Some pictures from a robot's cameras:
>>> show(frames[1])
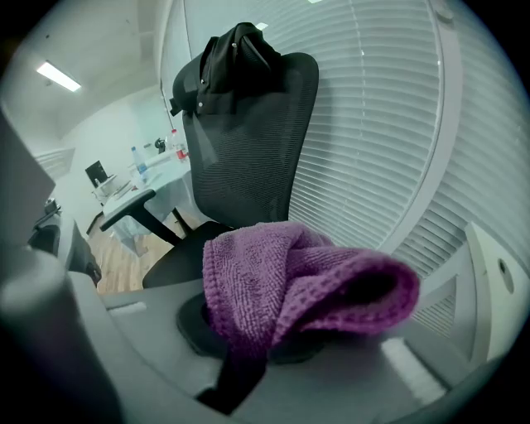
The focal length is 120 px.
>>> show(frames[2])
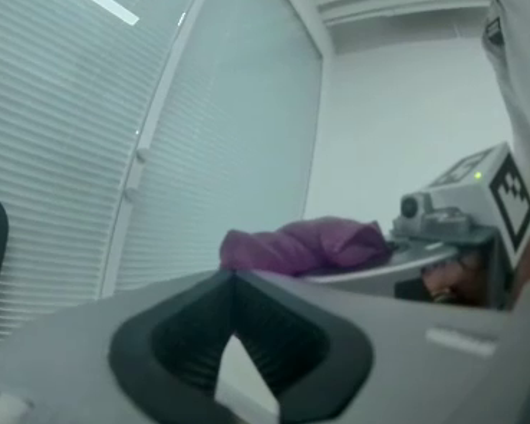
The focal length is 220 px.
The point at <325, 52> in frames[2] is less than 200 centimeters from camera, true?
Yes.

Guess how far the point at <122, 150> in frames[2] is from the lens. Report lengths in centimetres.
That's 45.7 centimeters.

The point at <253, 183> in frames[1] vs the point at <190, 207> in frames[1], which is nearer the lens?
The point at <253, 183> in frames[1] is nearer.

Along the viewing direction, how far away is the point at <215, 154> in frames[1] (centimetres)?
Close to 39.2 centimeters.

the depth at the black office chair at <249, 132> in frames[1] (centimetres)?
Approximately 30.5 centimeters.

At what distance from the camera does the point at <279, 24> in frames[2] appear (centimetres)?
It's roughly 89.1 centimeters from the lens.

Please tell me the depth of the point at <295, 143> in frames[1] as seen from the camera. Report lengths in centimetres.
25.7 centimeters, roughly.

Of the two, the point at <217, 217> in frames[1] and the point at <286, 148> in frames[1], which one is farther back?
Probably the point at <217, 217> in frames[1].

